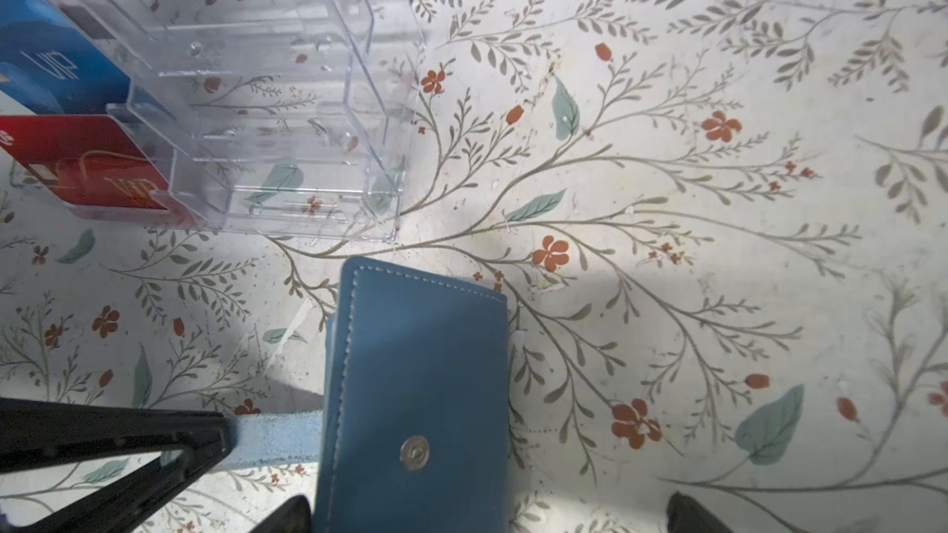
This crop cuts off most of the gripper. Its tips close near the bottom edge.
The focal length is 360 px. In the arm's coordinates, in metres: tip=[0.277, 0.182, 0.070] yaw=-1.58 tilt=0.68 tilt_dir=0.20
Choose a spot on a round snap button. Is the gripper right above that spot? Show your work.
Round snap button: pixel (414, 453)
Where the gripper would land: (512, 468)
Gap right in the picture: about -0.024 m
Gap up in the picture: about 0.013 m
Picture right, in the arm's axes = (cos(yaw), sin(yaw)) = (cos(-1.58), sin(-1.58)) = (-0.009, -1.000)
Picture up, in the arm's axes = (-sin(yaw), cos(yaw)) = (1.000, -0.009)
Move = gap right * picture right + gap up * picture up = -0.024 * (-0.009, -1.000) + 0.013 * (1.000, -0.009) = (0.013, 0.024) m
Target = tip + move = (0.277, 0.182) + (0.013, 0.024) = (0.290, 0.206) m
Distance to move = sqrt(0.013^2 + 0.024^2) = 0.027 m
Lined up (within 0.02 m)? 0.027 >= 0.02, so no
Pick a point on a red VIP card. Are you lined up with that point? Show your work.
Red VIP card: pixel (83, 160)
Where the gripper would land: (512, 468)
Gap right in the picture: about -0.203 m
Gap up in the picture: about 0.133 m
Picture right, in the arm's axes = (cos(yaw), sin(yaw)) = (cos(-1.58), sin(-1.58)) = (-0.009, -1.000)
Picture up, in the arm's axes = (-sin(yaw), cos(yaw)) = (1.000, -0.009)
Move = gap right * picture right + gap up * picture up = -0.203 * (-0.009, -1.000) + 0.133 * (1.000, -0.009) = (0.135, 0.202) m
Target = tip + move = (0.277, 0.182) + (0.135, 0.202) = (0.412, 0.384) m
Distance to move = sqrt(0.135^2 + 0.202^2) = 0.243 m
Lined up (within 0.02 m)? 0.243 >= 0.02, so no
